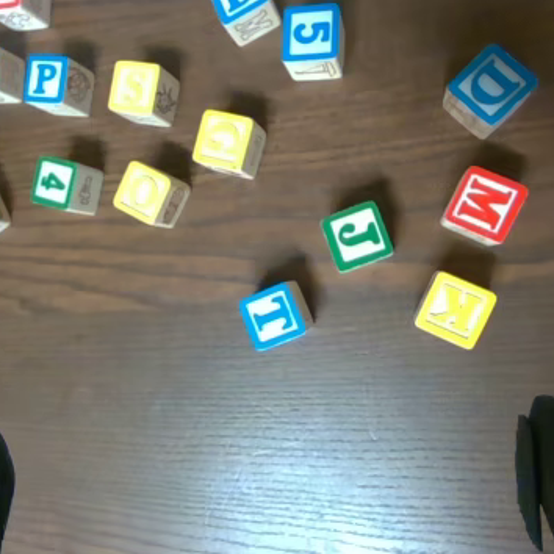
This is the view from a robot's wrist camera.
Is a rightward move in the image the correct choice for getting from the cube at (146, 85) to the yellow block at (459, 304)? yes
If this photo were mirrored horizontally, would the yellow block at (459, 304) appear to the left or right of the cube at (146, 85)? left
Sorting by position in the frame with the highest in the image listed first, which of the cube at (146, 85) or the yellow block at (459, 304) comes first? the cube
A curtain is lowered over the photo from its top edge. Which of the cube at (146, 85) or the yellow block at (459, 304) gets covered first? the cube
